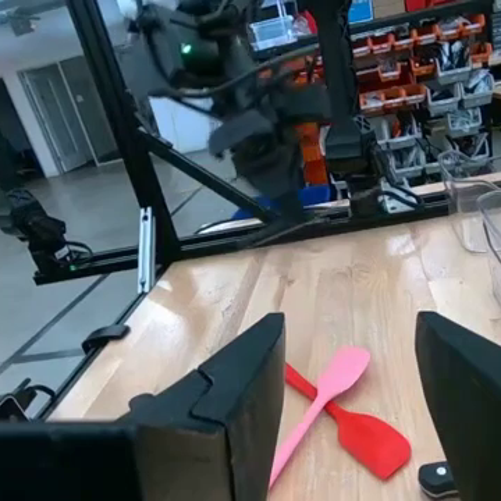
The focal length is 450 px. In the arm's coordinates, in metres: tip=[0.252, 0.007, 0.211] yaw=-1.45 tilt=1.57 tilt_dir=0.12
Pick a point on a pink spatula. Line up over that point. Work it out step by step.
Pink spatula: pixel (338, 377)
Spot straight below the gripper: below the picture
Gap right in the picture ~ -0.023 m
Gap up in the picture ~ 0.250 m
Picture right, in the arm's axes = (cos(yaw), sin(yaw)) = (cos(-1.45), sin(-1.45)) = (0.121, -0.993)
Picture up, in the arm's axes = (-sin(yaw), cos(yaw)) = (0.993, 0.121)
Move = gap right * picture right + gap up * picture up = -0.023 * (0.121, -0.993) + 0.250 * (0.993, 0.121) = (0.245, 0.053) m
New position = tip + move = (0.252, 0.007) + (0.245, 0.053) = (0.497, 0.060) m
Distance to move = sqrt(0.245**2 + 0.053**2) = 0.251 m
Lined up before moving (within 0.02 m)? 0.251 >= 0.02, so no
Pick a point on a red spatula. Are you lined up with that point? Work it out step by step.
Red spatula: pixel (376, 444)
Spot straight below the gripper: below the picture
Gap right in the picture ~ -0.002 m
Gap up in the picture ~ 0.176 m
Picture right, in the arm's axes = (cos(yaw), sin(yaw)) = (cos(-1.45), sin(-1.45)) = (0.121, -0.993)
Picture up, in the arm's axes = (-sin(yaw), cos(yaw)) = (0.993, 0.121)
Move = gap right * picture right + gap up * picture up = -0.002 * (0.121, -0.993) + 0.176 * (0.993, 0.121) = (0.175, 0.023) m
New position = tip + move = (0.252, 0.007) + (0.175, 0.023) = (0.427, 0.030) m
Distance to move = sqrt(0.175**2 + 0.023**2) = 0.177 m
Lined up (within 0.02 m)? 0.177 >= 0.02, so no
